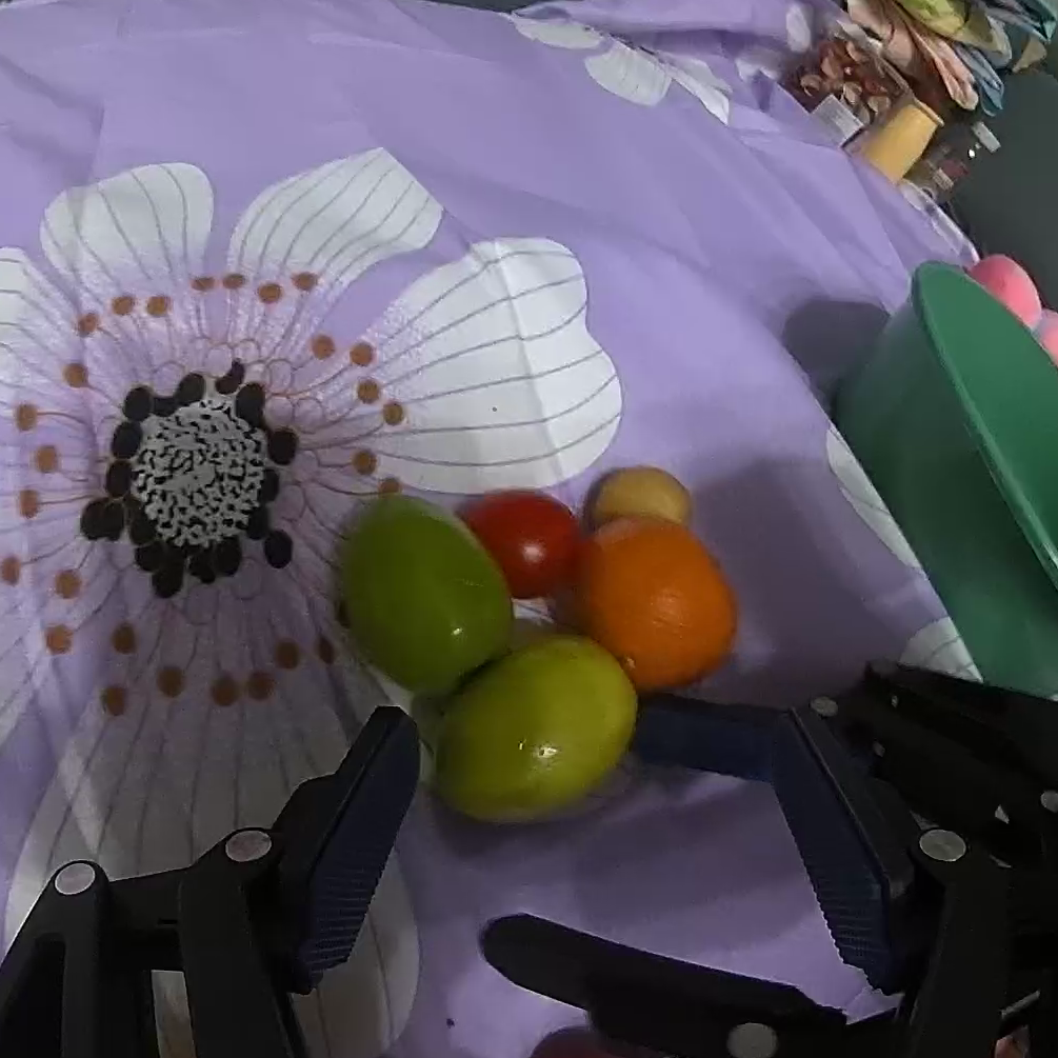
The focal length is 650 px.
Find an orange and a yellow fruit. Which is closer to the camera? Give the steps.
Orange: pixel (657, 604), depth: about 14.0 cm
Yellow fruit: pixel (640, 490), depth: about 17.1 cm
Depths: 14.0 < 17.1
Closer: orange
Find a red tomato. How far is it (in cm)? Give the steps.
Position in the image: (529, 533)
Edge pixels: (502, 492), (563, 586)
Span in pixels = sqrt((563 - 502)^2 + (586 - 492)^2) = 112 px
True span: about 2.7 cm
Distance from the camera = focal length * true span / span in pixels = 650 * 2.7 / 112 = 15.7 cm
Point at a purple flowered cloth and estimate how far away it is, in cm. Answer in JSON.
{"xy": [137, 281], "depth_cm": 11.3}
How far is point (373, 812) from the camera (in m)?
0.09
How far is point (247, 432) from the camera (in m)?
0.13
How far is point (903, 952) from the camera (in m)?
0.06
